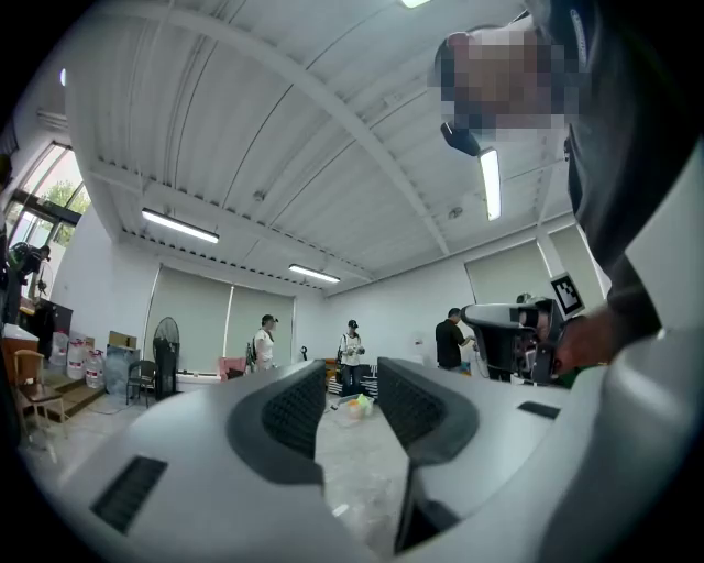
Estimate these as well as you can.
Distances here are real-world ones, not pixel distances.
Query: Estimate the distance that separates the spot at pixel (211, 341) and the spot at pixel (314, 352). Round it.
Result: Around 2.7 m.
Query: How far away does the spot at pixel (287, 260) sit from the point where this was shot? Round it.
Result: Around 3.4 m.
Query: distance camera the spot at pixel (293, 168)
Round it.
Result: Around 1.5 m.
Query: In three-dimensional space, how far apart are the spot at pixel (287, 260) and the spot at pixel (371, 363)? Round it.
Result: Around 3.1 m.
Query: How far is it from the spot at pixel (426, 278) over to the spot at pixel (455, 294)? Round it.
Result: Around 0.7 m.
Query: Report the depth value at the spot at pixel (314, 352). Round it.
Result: Around 4.6 m.
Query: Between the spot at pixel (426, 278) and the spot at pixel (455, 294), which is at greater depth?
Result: The spot at pixel (426, 278).
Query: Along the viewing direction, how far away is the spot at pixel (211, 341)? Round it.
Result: Around 2.9 m.
